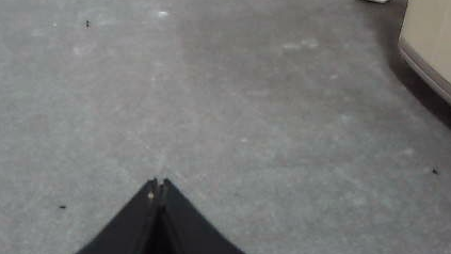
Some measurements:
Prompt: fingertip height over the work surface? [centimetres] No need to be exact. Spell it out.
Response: Eleven centimetres.

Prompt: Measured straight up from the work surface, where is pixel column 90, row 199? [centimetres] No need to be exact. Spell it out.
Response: Zero centimetres.

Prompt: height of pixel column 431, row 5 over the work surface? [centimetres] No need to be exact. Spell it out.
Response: Six centimetres.

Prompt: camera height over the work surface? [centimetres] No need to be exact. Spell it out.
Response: Twenty-one centimetres.

